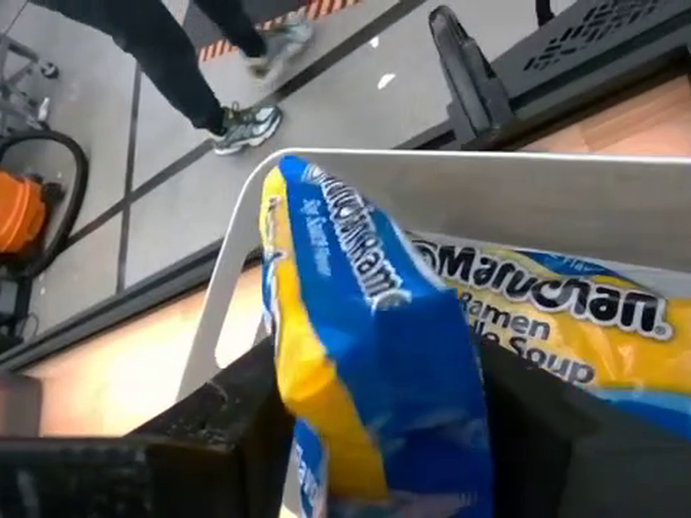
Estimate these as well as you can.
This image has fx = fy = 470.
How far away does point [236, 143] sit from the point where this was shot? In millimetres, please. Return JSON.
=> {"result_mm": 1768}
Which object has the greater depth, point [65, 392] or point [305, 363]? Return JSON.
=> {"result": "point [65, 392]"}
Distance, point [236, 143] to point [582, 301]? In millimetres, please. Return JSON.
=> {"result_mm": 1743}
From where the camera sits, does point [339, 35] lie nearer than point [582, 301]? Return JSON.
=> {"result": false}
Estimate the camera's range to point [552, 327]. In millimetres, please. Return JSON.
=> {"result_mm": 163}
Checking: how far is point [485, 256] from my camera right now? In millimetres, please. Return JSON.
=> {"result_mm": 183}
